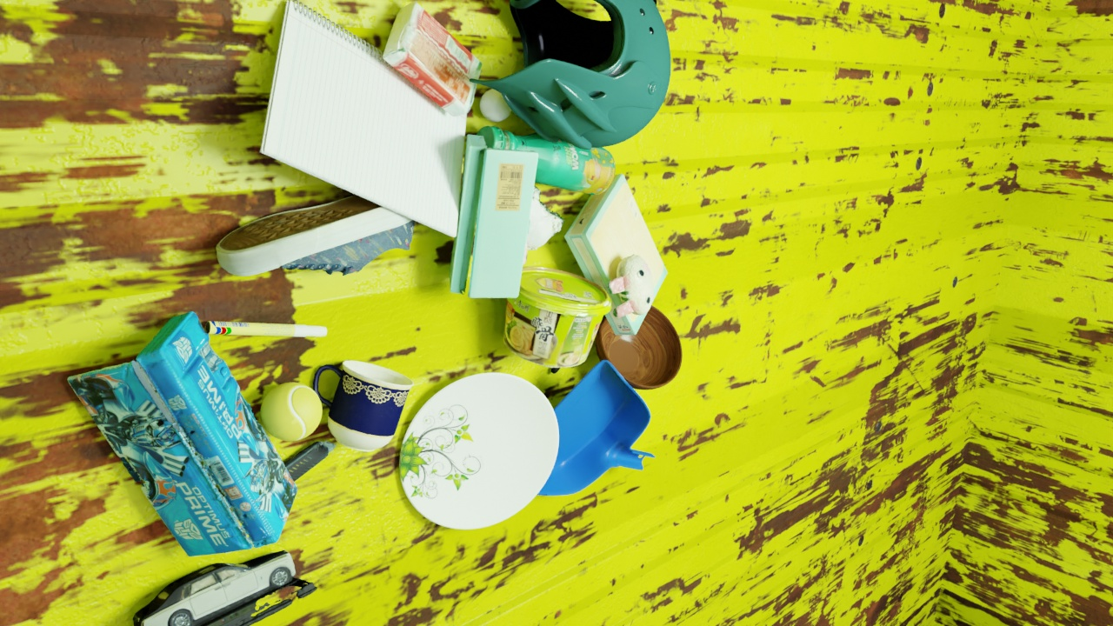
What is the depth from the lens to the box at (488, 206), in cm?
96.9
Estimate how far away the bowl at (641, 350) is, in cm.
124.2
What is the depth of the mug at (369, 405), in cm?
94.1
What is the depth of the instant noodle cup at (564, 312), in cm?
107.9
